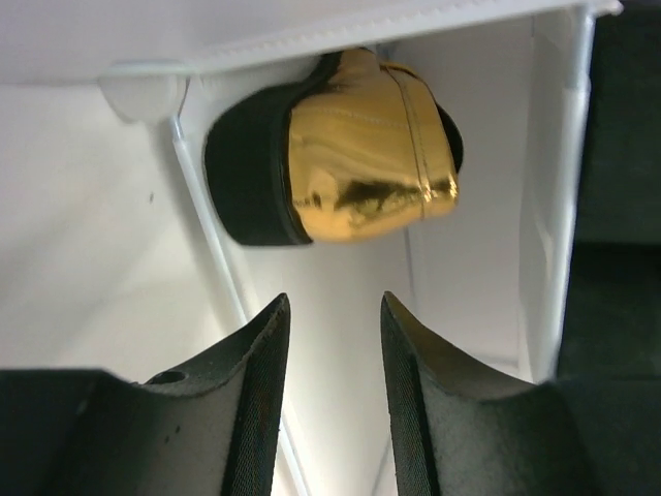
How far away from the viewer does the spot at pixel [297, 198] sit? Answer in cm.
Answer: It's 16.8 centimetres away.
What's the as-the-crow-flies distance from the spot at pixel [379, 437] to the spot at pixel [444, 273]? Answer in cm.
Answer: It's about 21.1 centimetres.
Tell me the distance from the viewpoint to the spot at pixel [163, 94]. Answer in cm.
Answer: The spot at pixel [163, 94] sits about 14.1 centimetres away.
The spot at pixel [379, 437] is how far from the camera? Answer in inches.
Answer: The camera is 17.9 inches from the spot at pixel [379, 437].
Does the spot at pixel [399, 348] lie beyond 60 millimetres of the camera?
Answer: Yes
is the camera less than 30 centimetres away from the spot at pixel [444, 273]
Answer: No
